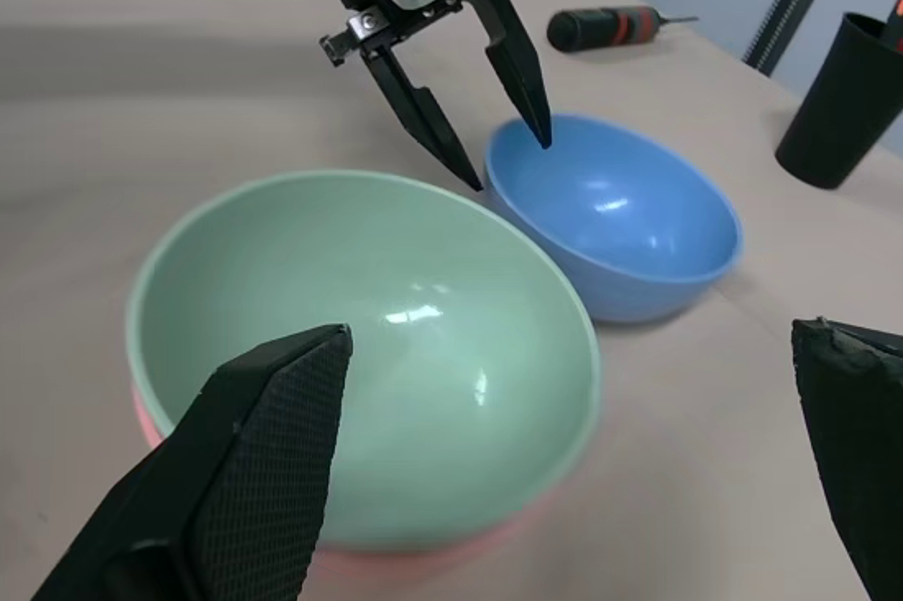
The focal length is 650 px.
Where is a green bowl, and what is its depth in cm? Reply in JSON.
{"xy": [473, 389], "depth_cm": 25.5}
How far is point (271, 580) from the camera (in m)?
0.071
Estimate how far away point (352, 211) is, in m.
0.249
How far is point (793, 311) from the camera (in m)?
0.376
